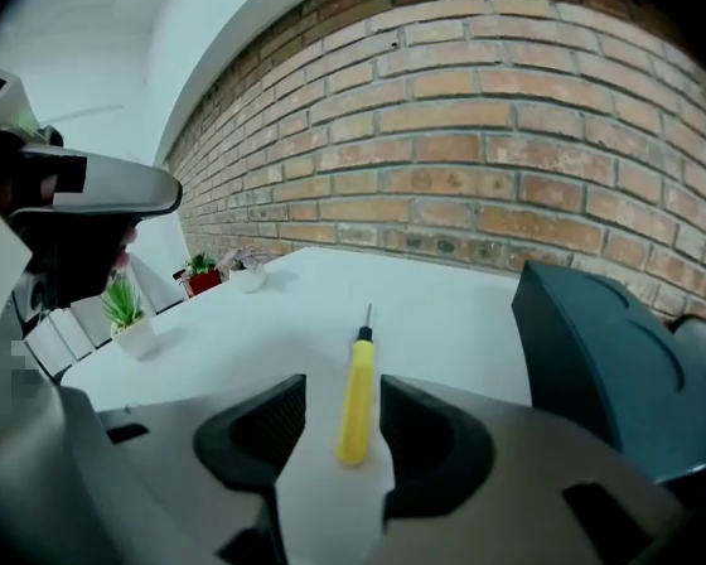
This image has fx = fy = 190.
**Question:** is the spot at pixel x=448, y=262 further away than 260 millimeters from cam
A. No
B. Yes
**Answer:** B

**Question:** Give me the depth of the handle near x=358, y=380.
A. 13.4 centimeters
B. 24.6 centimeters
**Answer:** A

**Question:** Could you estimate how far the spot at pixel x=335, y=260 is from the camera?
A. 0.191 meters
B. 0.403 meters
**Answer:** B

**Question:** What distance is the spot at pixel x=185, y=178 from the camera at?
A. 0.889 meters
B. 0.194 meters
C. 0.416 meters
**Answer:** A

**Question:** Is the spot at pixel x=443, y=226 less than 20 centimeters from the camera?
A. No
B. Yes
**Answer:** A

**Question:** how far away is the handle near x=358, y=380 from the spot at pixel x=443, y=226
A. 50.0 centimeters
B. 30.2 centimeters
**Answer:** B

